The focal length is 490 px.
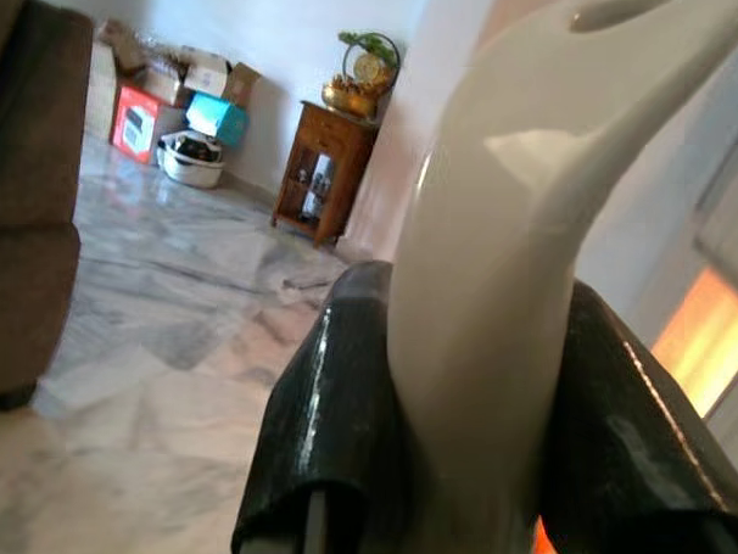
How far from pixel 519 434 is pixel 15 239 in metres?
1.01

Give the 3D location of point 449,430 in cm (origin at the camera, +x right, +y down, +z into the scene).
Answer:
(1.0, 1.8, 5.9)

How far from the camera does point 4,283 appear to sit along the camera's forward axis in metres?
0.85

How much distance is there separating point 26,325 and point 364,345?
107.5 centimetres

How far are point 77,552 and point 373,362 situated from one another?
102.9 centimetres

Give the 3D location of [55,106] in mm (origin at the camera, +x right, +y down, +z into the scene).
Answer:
(-531, -288, 835)

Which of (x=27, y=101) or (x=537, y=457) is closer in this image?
(x=537, y=457)

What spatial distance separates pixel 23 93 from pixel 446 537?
98.9 centimetres

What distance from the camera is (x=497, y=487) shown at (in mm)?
61

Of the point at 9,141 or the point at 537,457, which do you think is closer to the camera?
the point at 537,457

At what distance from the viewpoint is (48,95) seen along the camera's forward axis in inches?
32.33

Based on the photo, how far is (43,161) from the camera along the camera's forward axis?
84.6 centimetres

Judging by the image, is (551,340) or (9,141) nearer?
(551,340)

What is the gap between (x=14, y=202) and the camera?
2.729ft

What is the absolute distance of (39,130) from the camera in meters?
0.83

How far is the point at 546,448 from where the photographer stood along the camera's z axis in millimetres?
61

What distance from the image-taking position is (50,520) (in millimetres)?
876

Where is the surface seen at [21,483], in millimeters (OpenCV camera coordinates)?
(-647, 386, 925)

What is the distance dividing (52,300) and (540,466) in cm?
107.9

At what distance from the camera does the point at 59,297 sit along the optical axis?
954 millimetres

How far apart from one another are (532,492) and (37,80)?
99.6 cm
